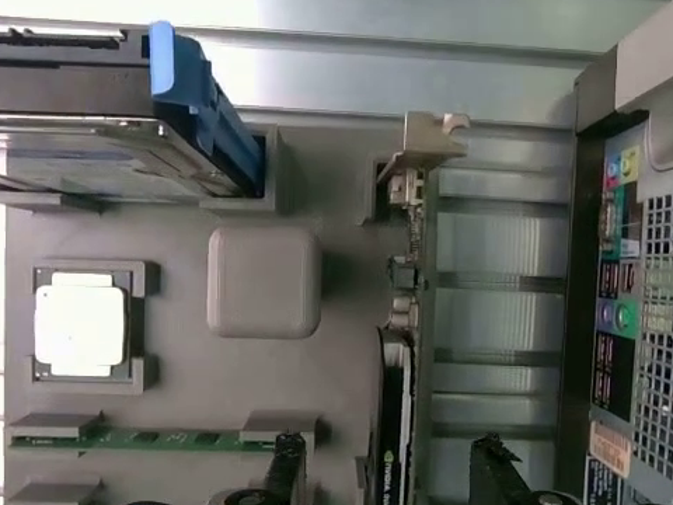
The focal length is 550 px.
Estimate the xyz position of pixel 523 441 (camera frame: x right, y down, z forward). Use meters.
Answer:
(0.100, 0.101, 0.285)

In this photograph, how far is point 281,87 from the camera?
0.961ft

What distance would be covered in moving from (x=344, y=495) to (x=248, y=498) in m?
0.197

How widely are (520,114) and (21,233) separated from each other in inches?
10.36

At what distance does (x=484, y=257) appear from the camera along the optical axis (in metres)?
0.289

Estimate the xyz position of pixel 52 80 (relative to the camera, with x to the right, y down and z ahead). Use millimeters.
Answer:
(-67, -41, 136)

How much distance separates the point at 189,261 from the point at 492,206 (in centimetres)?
15.9

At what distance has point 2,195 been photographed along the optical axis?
0.813 ft

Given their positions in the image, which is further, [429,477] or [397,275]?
[429,477]

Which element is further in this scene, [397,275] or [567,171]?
[567,171]

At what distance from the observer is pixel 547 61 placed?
0.291 meters

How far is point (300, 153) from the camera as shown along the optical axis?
0.939ft

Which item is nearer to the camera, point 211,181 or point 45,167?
point 45,167

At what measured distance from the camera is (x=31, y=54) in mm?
136

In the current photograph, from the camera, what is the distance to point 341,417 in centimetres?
28.2

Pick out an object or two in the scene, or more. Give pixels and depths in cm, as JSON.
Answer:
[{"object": "gpu", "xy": [391, 424], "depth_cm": 20.7}]

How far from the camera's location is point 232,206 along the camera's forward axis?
0.246 m

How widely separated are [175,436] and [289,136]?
160mm
